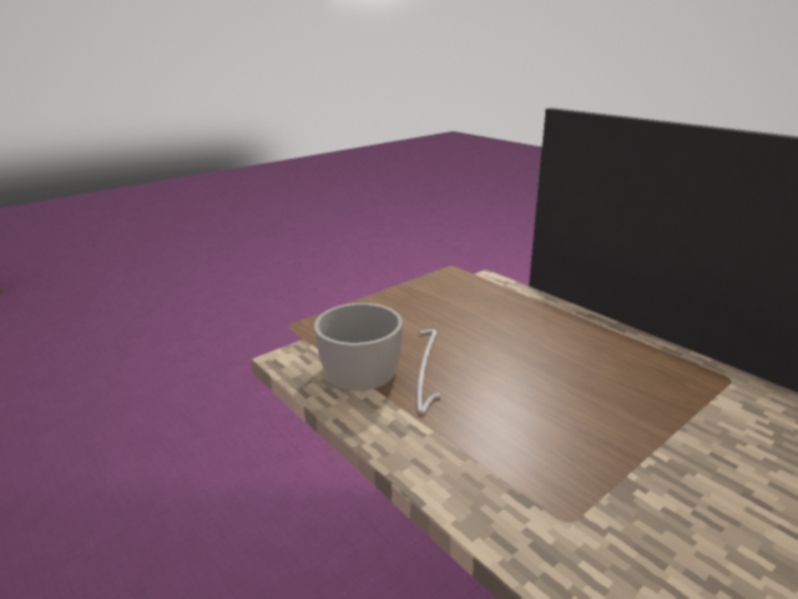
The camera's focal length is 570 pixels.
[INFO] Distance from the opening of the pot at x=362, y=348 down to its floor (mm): 76 mm
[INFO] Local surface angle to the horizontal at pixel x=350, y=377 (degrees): 79 degrees
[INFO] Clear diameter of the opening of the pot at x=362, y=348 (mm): 115 mm
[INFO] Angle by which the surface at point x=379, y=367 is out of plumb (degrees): 8 degrees
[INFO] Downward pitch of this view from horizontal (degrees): 26 degrees
